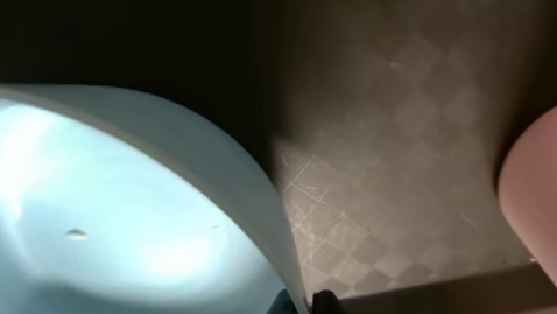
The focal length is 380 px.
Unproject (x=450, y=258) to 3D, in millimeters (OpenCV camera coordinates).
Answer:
(71, 42, 149)

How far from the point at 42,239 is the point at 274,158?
0.275ft

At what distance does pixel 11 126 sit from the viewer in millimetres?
114

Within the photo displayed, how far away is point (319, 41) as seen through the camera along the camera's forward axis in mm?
112

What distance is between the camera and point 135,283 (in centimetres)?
14.0

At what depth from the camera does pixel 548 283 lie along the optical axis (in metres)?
0.153

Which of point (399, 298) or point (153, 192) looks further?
point (399, 298)

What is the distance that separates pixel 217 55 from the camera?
0.112m

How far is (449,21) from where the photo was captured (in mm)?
112

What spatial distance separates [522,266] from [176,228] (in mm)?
144

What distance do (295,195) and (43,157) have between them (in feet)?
0.264

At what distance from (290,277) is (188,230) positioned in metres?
0.063

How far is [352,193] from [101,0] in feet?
0.313

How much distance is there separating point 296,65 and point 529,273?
136 millimetres

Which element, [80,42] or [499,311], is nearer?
[80,42]

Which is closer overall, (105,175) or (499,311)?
(105,175)

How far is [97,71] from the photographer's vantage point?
112mm

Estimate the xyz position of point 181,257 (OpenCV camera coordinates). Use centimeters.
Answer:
(-3.4, 3.6, 13.5)

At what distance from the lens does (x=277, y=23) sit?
4.31 inches

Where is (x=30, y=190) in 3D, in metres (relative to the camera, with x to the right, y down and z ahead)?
(-0.079, 0.011, 0.125)

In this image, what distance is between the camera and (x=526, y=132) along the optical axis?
0.408ft
